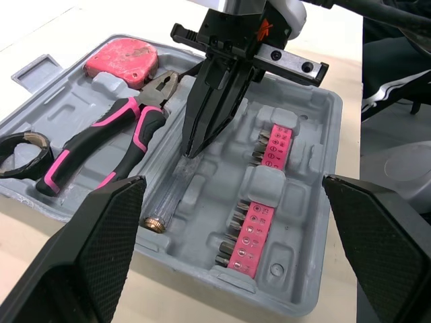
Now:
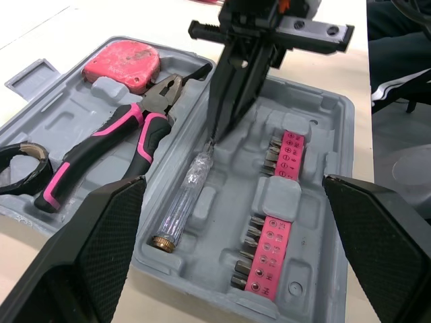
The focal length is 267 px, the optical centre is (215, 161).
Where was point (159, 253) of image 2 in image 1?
[149, 233]
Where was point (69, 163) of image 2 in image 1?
[68, 151]
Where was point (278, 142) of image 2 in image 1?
[267, 135]
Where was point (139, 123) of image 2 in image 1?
[136, 115]
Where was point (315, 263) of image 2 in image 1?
[297, 247]
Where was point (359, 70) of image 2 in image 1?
[351, 68]
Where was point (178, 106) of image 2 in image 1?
[173, 100]
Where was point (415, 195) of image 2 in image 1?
[405, 190]
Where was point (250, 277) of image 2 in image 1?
[232, 256]
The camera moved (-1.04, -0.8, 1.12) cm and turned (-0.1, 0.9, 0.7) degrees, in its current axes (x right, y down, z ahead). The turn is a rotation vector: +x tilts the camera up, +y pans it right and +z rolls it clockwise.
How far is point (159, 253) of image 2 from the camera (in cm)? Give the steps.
Match in image 1: (149, 233)
Lens distortion: small
With the camera's turn undone = (149, 233) rotated by (0.1, -0.9, -0.7) degrees = (145, 234)
Shift in y = 234 − 253 = -19 px
Pixels from centre = 234 − 161 = 73 px
Depth = (focal length × move down − pixels from centre × move ahead) ÷ shift = (267 × (-0.8) − 73 × 1.12) ÷ (-19) = (-213.6 − 81.76) ÷ (-19) = -295.36 ÷ (-19) = 15.5 cm
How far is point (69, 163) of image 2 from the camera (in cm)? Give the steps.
Match in image 1: (68, 151)
Lens distortion: small
With the camera's turn undone = (68, 151) rotated by (0.1, -0.9, -0.7) degrees = (62, 152)
Shift in y = 152 − 163 = -11 px
Pixels from centre = 152 − 161 = -9 px
Depth = (focal length × move down − pixels from centre × move ahead) ÷ shift = (267 × (-0.8) − (-9) × 1.12) ÷ (-11) = (-213.6 − (-10.08)) ÷ (-11) = -203.52 ÷ (-11) = 18.5 cm
